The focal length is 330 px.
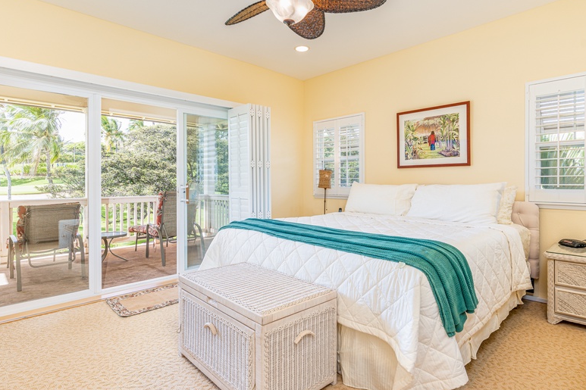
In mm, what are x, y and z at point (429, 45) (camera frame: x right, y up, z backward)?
(1519, 1660, -3500)

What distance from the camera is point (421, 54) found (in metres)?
3.57

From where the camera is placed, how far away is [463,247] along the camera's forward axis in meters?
1.90

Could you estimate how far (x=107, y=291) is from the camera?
3383 millimetres

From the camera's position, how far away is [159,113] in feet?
13.7

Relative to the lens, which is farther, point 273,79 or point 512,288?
point 273,79

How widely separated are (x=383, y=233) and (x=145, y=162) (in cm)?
498

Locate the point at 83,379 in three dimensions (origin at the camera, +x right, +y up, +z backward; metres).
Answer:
(-1.18, -1.04, -1.93)

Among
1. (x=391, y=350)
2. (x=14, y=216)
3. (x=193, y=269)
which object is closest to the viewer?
(x=391, y=350)

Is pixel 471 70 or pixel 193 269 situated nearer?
pixel 471 70

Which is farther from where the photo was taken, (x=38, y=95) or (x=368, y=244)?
(x=38, y=95)

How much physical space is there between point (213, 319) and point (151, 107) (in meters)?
3.01

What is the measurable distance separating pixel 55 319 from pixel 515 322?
12.0 ft

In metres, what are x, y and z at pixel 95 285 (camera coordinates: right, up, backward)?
(-1.91, -0.87, -3.28)

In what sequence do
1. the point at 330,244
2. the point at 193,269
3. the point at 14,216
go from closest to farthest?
the point at 330,244
the point at 14,216
the point at 193,269

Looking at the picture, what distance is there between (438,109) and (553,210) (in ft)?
4.71

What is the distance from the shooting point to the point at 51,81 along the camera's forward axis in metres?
3.01

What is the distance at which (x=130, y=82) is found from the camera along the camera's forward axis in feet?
10.8

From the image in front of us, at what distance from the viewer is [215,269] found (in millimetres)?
2216

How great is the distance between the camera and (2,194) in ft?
9.42

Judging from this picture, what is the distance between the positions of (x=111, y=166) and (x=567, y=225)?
626 cm

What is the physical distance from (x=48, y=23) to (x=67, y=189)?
57.5 inches

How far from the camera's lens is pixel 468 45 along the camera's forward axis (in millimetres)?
3210
